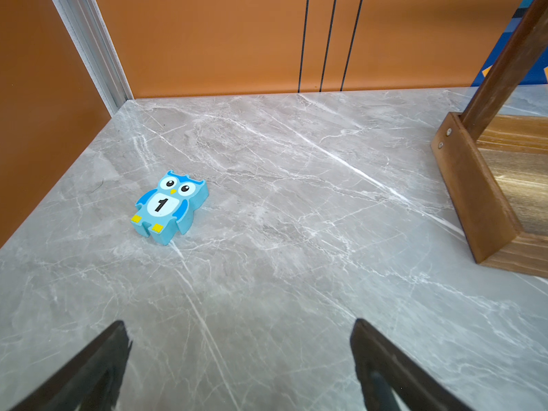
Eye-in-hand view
Tool tip moves 60 mm along its heading. Still short of the small blue owl toy afterwards? Return a boolean. true
Along the hand's own axes, what displacement gets it to the brown jewelry display stand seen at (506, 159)? 275 mm to the right, 18 mm up and 167 mm forward
Sideways adjustment for the small blue owl toy? 68 mm to the left
